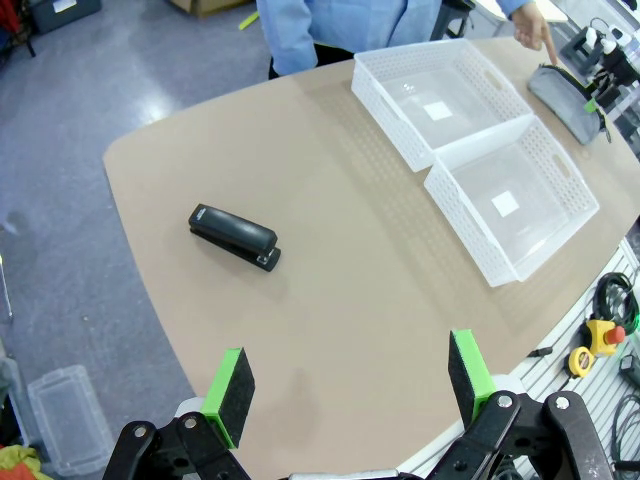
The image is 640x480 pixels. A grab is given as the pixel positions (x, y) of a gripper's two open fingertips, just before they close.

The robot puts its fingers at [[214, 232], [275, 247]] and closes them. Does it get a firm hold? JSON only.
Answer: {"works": false, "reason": "slips"}

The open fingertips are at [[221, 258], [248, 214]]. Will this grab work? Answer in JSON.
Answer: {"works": true}

